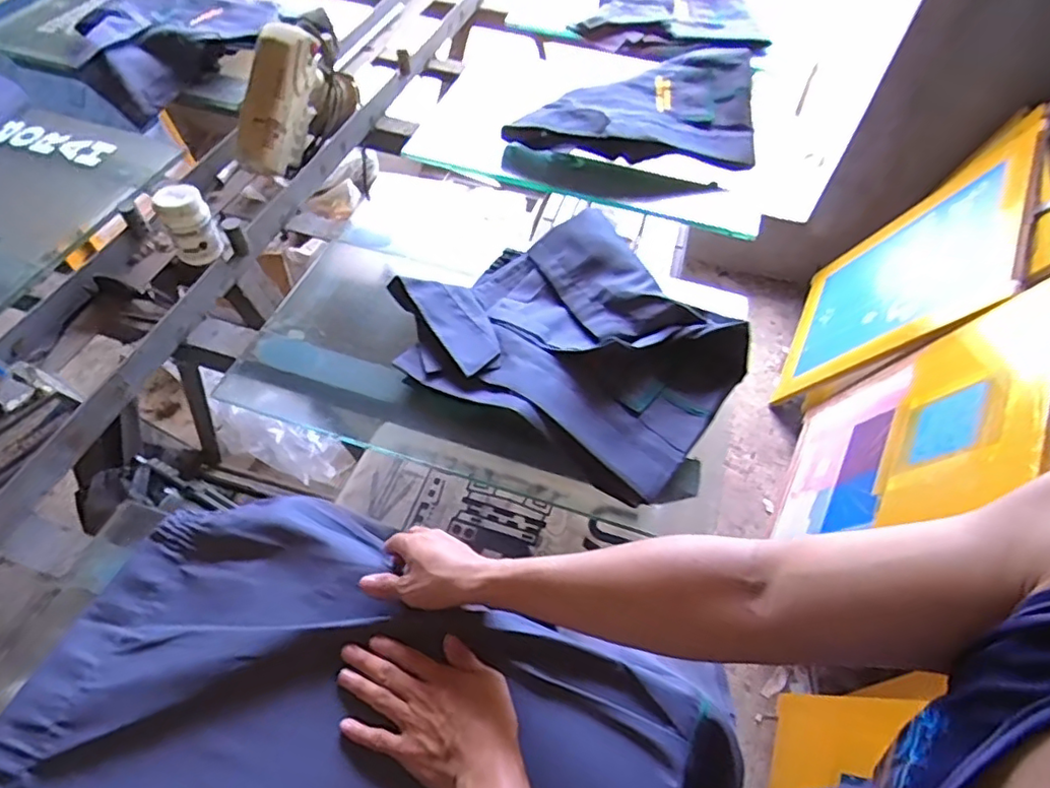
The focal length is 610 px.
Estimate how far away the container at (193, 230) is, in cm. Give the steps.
Edge pixels: (168, 185), (209, 264)
Real size ≈ 12.4 cm
Size in pixels = √((209 − 168)² + (264 − 185)²) = 89 px
Depth = focal length × real size / size in pixels = 610 × 12.4 / 89 = 85.0 cm
